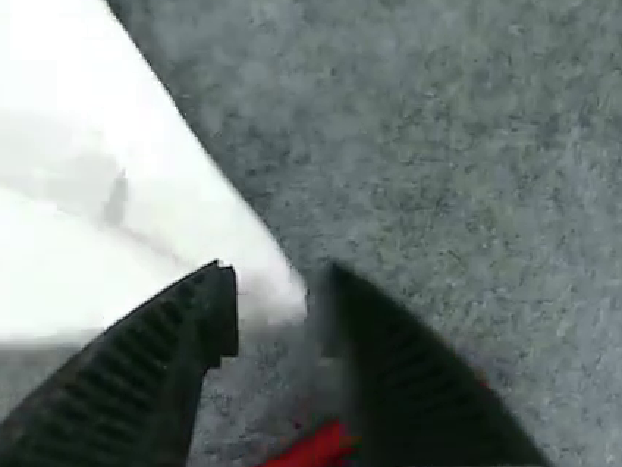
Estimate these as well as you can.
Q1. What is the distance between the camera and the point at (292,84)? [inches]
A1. 6.9

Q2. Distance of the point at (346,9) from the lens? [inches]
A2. 6.8

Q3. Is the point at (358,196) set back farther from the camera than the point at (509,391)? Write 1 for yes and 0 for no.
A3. 0

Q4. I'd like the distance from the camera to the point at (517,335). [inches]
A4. 8.8

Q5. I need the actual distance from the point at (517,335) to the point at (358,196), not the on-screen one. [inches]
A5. 3.0

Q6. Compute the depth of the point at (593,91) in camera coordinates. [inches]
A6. 7.8

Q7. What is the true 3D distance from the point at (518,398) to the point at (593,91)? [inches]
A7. 4.0

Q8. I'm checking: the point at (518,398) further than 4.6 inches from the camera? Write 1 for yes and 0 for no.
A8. 1

